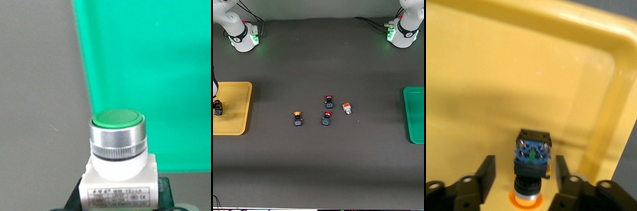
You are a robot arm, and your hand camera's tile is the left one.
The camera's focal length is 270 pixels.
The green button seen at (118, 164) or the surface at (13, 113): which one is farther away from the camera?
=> The surface at (13, 113) sits farther back.
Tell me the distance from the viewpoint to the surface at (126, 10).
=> I'd estimate 39.4 cm.
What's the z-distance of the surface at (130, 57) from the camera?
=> Around 42.1 cm.
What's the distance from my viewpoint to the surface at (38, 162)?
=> 55.0 cm.
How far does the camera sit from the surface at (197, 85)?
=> 41.5 cm, roughly.
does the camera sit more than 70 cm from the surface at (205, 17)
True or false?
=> False.
